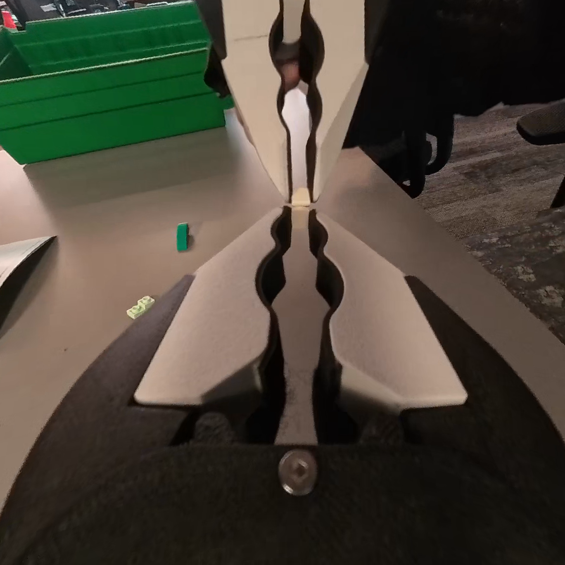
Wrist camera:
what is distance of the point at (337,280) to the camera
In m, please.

0.097m.

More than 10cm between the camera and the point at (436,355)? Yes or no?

No.

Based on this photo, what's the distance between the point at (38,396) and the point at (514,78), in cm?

41.8cm.

